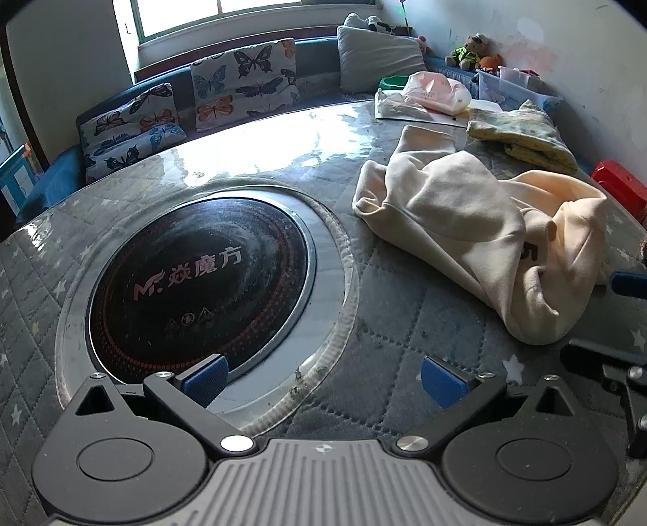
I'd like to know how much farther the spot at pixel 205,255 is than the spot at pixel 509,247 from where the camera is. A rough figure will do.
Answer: 3 inches.
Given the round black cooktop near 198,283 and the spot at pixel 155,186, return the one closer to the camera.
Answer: The round black cooktop near 198,283.
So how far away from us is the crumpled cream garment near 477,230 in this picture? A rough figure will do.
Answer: 8 inches.
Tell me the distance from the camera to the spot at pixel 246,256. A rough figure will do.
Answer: 10 inches.
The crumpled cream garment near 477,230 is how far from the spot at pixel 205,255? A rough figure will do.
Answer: 9 inches.
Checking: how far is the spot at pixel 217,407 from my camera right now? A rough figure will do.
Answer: 7 inches.
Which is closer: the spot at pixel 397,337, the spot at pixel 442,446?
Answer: The spot at pixel 442,446.
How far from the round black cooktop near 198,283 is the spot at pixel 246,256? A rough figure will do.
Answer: 2 inches.
